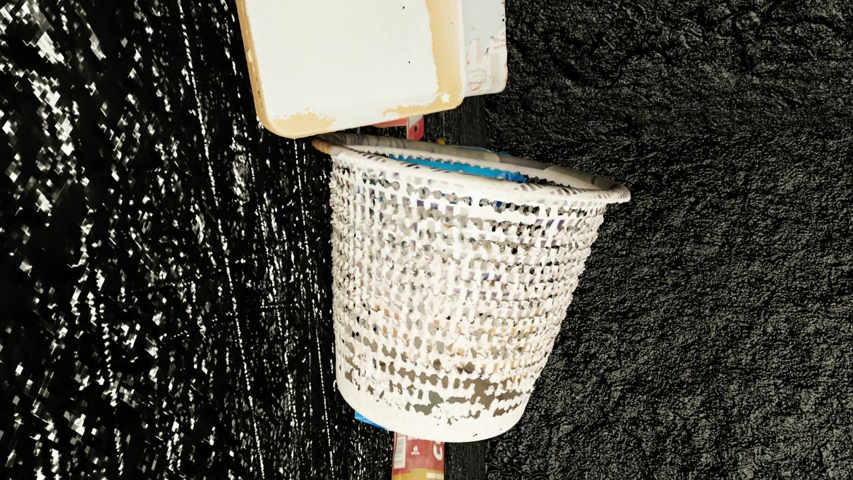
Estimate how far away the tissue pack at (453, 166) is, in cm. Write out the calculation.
Endpoints: (380, 154), (527, 179)
Real size ≈ 14.8 cm
Size in the image = √((527 − 380)² + (179 − 154)²) = 149 px
Focal length ≈ 610 px
Distance from the camera = focal length × real size / size in the image = 610 × 14.8 / 149 = 60.6 cm
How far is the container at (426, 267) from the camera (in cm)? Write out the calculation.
Endpoints: (356, 259), (498, 259)
Real size ≈ 14.3 cm
Size in the image = 498 − 356 = 142 px
Distance from the camera = focal length × real size / size in the image = 610 × 14.3 / 142 = 61.4 cm
